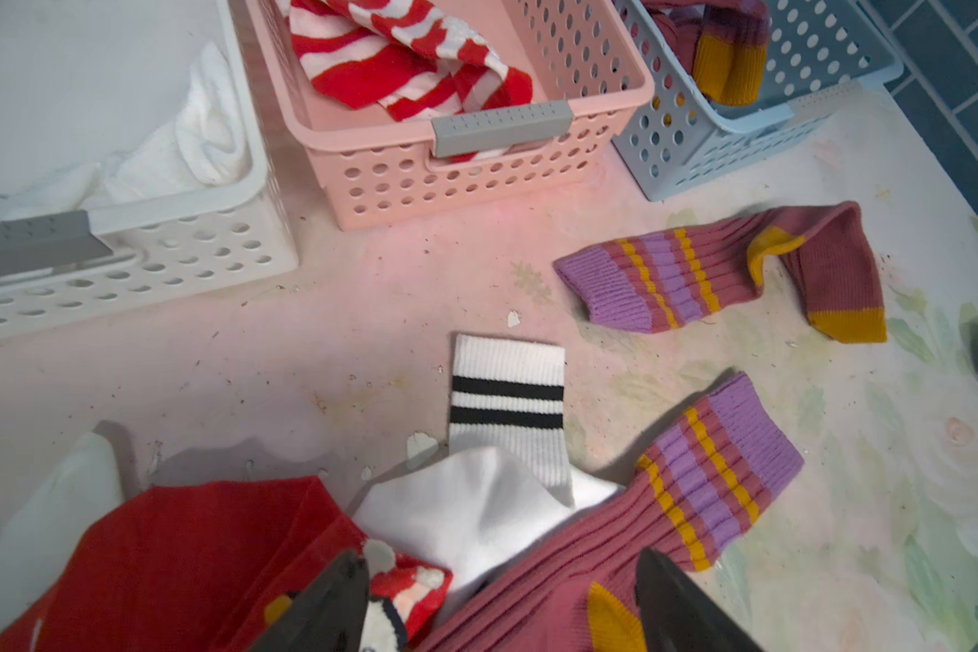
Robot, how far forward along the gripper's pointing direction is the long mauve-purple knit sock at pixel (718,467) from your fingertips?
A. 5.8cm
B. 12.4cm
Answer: B. 12.4cm
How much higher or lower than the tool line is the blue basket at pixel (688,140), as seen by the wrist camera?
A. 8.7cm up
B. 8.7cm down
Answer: A. 8.7cm up
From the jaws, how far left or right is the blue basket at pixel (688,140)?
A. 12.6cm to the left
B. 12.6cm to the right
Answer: B. 12.6cm to the right
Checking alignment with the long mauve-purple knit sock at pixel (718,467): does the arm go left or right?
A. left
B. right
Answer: B. right
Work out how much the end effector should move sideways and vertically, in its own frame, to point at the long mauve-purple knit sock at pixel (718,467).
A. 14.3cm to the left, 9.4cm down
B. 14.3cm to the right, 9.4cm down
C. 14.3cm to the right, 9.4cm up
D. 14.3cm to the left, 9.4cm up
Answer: B. 14.3cm to the right, 9.4cm down
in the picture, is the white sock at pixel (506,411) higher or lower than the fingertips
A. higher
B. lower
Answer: A. higher
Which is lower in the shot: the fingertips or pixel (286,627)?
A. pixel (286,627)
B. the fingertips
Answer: A. pixel (286,627)
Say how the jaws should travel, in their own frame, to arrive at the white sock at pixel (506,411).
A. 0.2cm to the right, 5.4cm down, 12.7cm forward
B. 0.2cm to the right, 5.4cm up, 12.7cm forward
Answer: A. 0.2cm to the right, 5.4cm down, 12.7cm forward
